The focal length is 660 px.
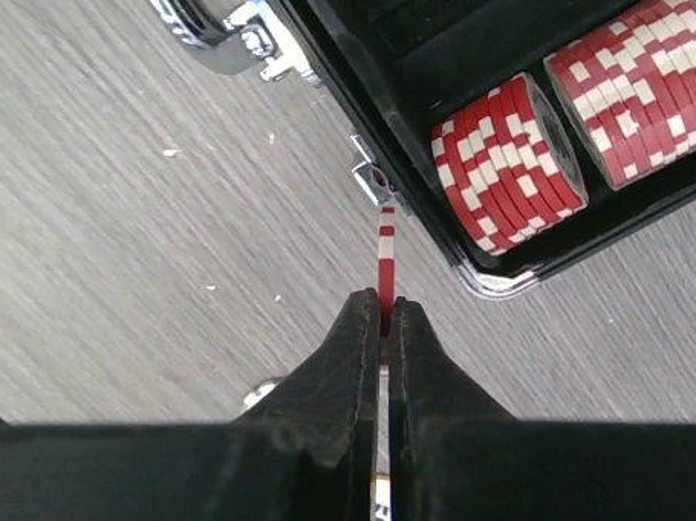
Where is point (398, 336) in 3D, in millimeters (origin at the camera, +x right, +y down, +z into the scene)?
(9, 13, 113)

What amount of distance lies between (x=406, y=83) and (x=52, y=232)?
0.432 ft

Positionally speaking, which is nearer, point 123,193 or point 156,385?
point 123,193

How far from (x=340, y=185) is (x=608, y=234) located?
0.277ft

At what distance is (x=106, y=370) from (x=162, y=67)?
0.386 ft

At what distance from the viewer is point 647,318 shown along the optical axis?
227 millimetres

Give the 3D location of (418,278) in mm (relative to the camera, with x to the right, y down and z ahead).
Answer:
(25, 6, 227)

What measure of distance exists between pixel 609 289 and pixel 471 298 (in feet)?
0.16

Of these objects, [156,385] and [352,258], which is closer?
[352,258]

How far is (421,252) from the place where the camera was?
0.730 feet

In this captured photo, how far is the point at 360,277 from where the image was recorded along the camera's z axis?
22.9cm

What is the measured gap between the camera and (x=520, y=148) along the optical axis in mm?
157

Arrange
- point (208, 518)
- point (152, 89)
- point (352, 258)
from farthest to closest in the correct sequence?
1. point (352, 258)
2. point (152, 89)
3. point (208, 518)

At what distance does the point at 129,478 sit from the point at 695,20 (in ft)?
0.51

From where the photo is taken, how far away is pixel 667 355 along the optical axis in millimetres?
233

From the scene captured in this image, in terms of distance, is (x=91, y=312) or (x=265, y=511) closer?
(x=265, y=511)

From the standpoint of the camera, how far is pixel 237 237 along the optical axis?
0.23 meters

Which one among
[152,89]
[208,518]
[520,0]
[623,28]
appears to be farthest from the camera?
[152,89]

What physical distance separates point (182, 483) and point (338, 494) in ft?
0.06

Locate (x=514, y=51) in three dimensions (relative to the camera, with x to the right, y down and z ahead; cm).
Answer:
(4.5, -5.6, 17.2)

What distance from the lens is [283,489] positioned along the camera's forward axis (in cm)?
4.0

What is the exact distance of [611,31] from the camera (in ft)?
0.51

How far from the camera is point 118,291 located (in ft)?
0.78
